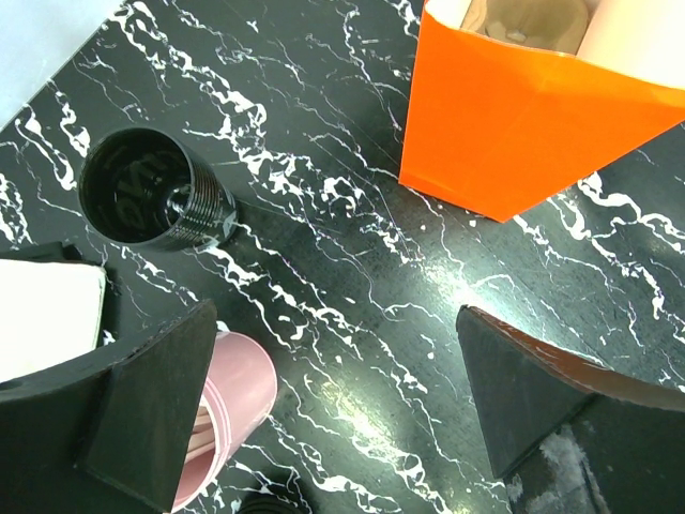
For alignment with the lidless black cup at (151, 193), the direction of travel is left.
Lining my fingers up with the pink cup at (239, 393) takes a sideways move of 7.9 centimetres to the left.
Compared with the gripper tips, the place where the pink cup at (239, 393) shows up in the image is lower.
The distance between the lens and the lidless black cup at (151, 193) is 37.1 centimetres.
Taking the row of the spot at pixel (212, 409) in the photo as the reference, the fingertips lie above it.
